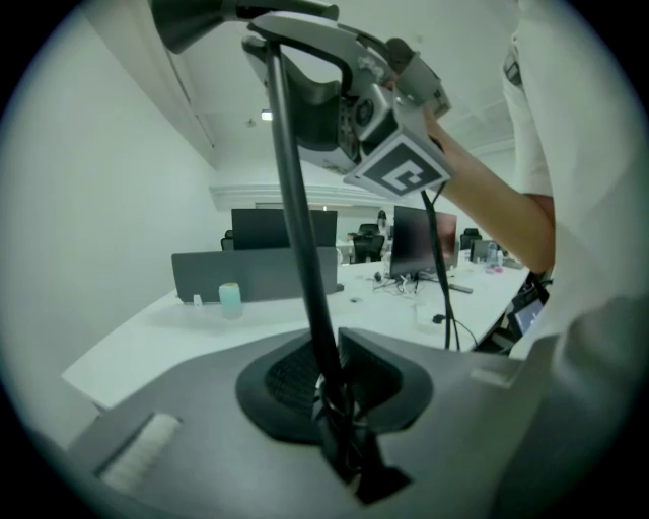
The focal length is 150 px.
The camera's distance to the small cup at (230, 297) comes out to 52cm.
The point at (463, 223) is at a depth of 295cm.
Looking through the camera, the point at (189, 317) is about 50cm away.
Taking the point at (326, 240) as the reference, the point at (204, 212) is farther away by 138cm.
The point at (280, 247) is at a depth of 87cm.
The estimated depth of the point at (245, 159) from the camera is 291cm.
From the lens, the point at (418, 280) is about 97cm away.
